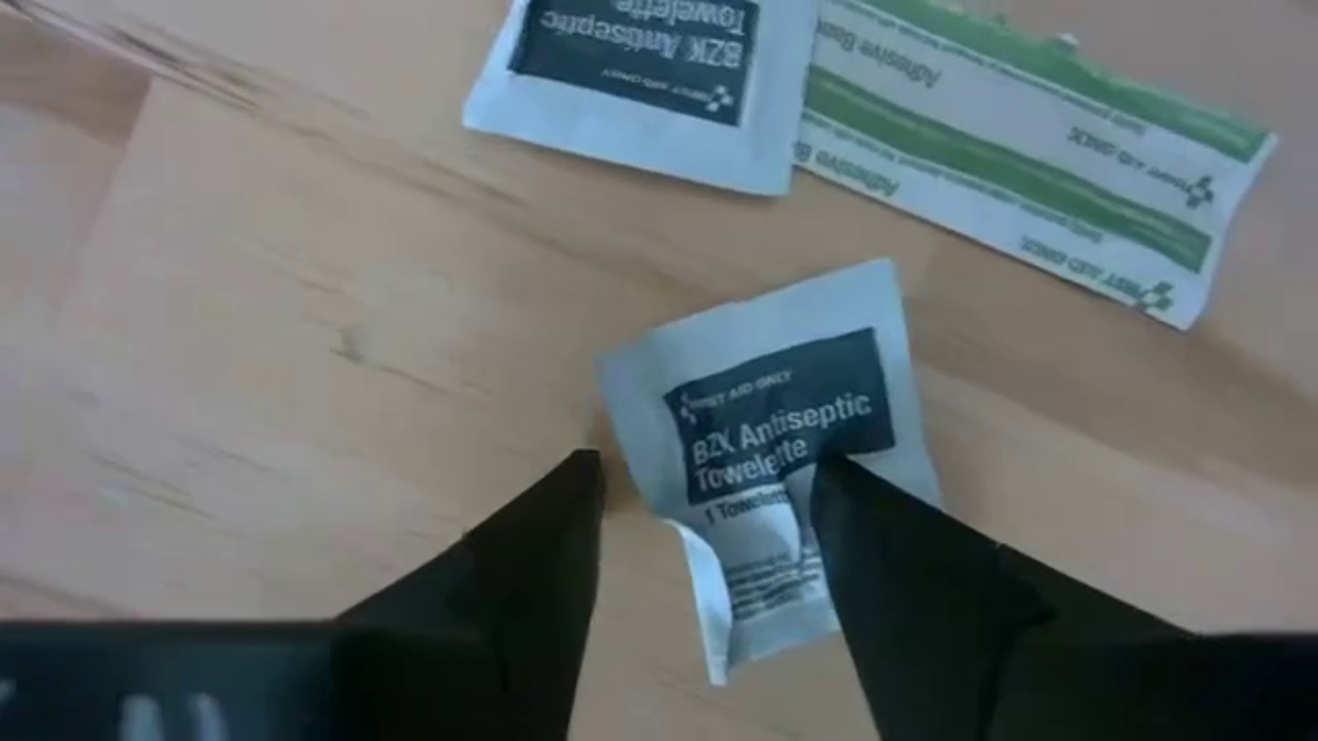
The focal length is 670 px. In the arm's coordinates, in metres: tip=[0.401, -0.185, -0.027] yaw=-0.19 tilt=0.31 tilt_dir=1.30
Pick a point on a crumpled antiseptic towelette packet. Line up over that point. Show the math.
Crumpled antiseptic towelette packet: at (779, 445)
Spot straight below the gripper: (724, 491)
Gap right in the image ≈ 0.009 m
Gap up in the image ≈ 0.007 m
Image right, in the arm's axes = (cos(yaw), sin(yaw)) = (cos(-0.19), sin(-0.19)) = (0.982, -0.189)
Image up, in the arm's axes = (-sin(yaw), cos(yaw)) = (0.189, 0.982)
Move = gap right × image right + gap up × image up = 0.009 × (0.982, -0.189) + 0.007 × (0.189, 0.982) = (0.010, 0.005) m
Goal = tip + move = (0.401, -0.185) + (0.010, 0.005) = (0.411, -0.180) m
Length of the move = √(0.010² + 0.005²) = 0.011 m
Lined up to begin with (within 0.02 m)? 0.011 < 0.02, so yes
